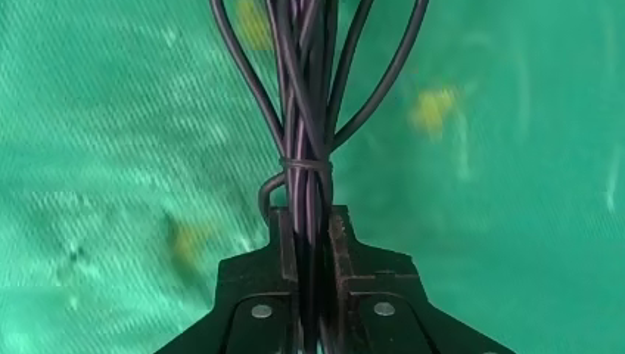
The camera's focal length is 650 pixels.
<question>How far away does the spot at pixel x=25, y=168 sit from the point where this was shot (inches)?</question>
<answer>6.1 in.</answer>
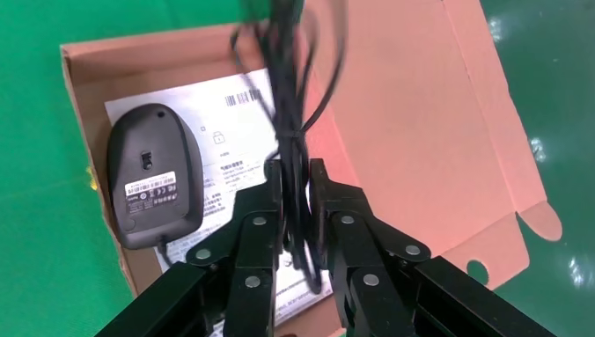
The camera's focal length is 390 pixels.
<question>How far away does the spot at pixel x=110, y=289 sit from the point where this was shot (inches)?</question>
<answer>10.1 in.</answer>
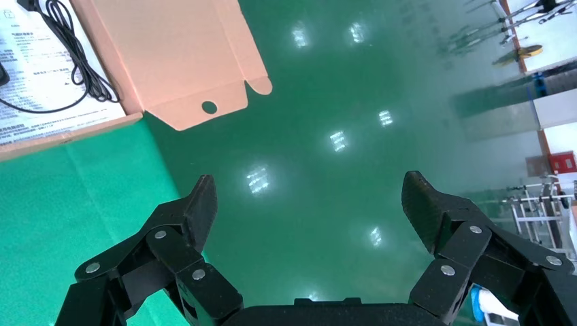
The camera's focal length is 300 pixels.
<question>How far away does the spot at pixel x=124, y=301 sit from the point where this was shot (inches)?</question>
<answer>3.6 in.</answer>
